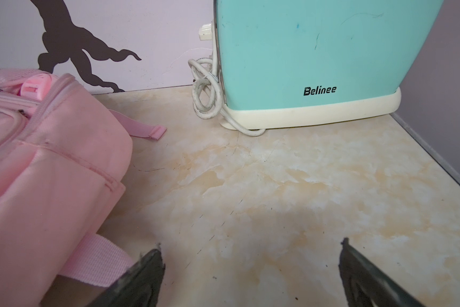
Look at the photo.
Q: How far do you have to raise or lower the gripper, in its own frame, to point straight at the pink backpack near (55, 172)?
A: 31 millimetres up
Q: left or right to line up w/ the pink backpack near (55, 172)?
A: left
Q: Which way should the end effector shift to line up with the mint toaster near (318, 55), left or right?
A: right
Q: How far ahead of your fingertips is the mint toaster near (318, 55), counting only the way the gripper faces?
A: approximately 180 millimetres
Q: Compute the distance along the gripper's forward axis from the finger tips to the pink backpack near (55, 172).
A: approximately 30 millimetres
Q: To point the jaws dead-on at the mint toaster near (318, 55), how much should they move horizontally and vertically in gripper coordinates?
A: 74 millimetres right and 92 millimetres up
